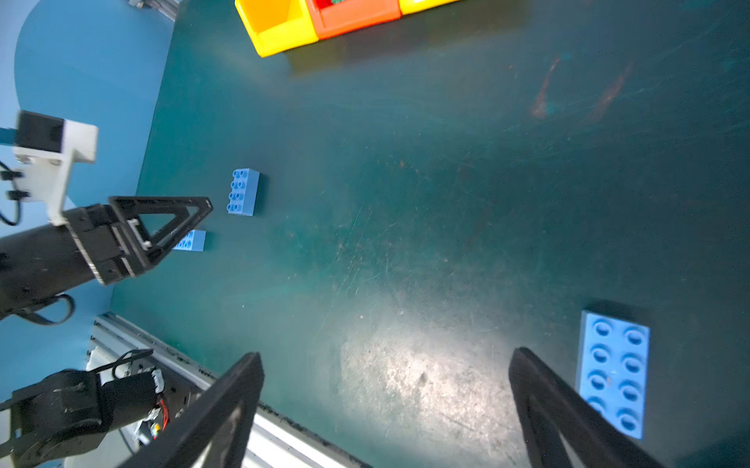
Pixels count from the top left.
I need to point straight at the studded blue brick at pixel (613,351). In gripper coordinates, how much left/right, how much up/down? 15.7 centimeters right, 6.4 centimeters down
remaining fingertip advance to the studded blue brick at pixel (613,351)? Approximately 5.3 centimeters
